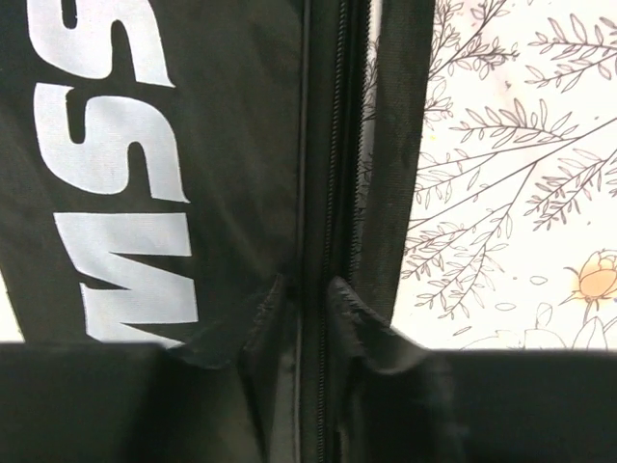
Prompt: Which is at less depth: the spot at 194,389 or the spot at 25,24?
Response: The spot at 194,389 is nearer the lens.

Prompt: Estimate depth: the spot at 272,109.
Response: Around 13.2 centimetres.

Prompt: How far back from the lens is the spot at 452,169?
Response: About 13.7 centimetres.

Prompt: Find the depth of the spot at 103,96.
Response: It's roughly 13.3 centimetres from the lens.

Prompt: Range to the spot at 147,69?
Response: Looks like 13.2 centimetres.

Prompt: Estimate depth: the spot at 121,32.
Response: That's 13.0 centimetres.

